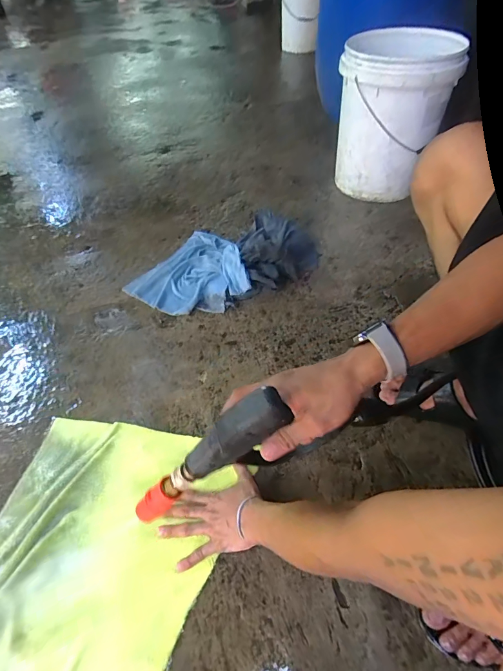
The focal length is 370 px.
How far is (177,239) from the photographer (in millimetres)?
1072

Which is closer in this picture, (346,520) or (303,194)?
(346,520)

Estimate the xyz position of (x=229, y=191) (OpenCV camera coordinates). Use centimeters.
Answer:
(-7.5, -48.8, 124.9)

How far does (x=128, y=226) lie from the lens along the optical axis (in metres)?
1.126

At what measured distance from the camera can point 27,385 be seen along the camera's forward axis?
29.46 inches

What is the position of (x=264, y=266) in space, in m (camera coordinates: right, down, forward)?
(0.030, -0.167, 0.888)

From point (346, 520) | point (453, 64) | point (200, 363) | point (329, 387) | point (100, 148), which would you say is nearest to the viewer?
point (346, 520)

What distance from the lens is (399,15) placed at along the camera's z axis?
4.388 feet

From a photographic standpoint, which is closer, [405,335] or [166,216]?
[405,335]

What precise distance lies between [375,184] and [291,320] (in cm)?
56.4

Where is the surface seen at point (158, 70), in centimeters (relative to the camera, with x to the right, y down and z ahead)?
(-53.9, -153.6, 213.6)

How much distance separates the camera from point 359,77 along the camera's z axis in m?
0.925

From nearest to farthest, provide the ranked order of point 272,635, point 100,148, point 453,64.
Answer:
1. point 272,635
2. point 453,64
3. point 100,148

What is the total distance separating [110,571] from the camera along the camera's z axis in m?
0.521

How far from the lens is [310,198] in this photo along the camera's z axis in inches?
46.60

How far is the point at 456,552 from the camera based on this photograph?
19.9cm

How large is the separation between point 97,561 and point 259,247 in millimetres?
693

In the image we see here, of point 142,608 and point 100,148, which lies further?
point 100,148

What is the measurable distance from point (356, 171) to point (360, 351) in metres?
0.922

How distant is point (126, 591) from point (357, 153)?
1.135m

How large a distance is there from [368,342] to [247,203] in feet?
3.096

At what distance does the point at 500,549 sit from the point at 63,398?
0.737 metres

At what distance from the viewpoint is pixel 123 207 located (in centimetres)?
119.1
